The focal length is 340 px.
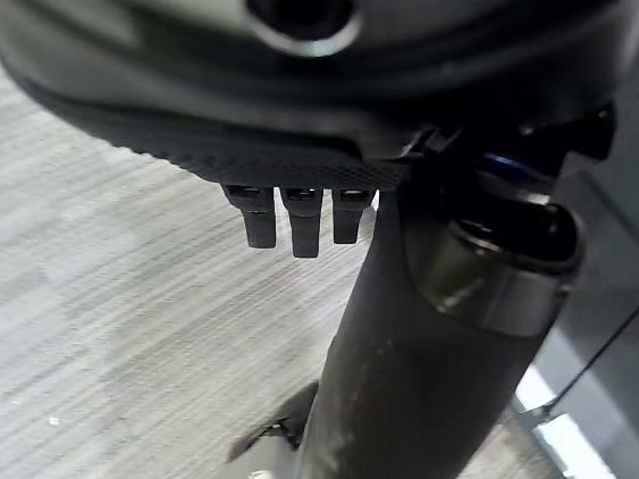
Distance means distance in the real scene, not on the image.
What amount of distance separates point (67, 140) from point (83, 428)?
404mm

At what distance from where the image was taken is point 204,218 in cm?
53.3

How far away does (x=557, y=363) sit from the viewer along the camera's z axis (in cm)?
40.8

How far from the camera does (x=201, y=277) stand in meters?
0.503

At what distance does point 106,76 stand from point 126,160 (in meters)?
0.570

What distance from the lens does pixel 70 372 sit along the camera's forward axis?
0.444 meters

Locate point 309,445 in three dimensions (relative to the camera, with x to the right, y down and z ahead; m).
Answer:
(-0.002, 0.047, 0.078)

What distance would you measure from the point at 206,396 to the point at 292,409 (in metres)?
0.114

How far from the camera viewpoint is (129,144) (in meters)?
0.063

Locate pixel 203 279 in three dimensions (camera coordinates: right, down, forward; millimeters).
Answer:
(-165, 58, 503)

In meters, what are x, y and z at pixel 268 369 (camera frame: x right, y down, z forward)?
(-0.070, 0.180, 0.474)

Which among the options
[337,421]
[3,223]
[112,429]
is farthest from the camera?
[3,223]

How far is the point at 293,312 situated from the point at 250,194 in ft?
1.347

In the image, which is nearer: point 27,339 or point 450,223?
point 450,223

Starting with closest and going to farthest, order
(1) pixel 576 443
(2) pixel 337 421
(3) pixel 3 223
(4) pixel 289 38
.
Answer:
(4) pixel 289 38, (2) pixel 337 421, (1) pixel 576 443, (3) pixel 3 223

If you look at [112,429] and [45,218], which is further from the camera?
[45,218]

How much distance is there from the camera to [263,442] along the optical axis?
419mm

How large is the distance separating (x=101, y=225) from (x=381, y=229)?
1.797 ft

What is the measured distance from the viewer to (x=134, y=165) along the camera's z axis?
545 millimetres

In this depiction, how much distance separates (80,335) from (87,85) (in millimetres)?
513

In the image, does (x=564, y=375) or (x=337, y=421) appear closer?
(x=337, y=421)

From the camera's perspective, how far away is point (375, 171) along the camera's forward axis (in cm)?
6.5

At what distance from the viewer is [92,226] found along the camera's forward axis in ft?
1.662
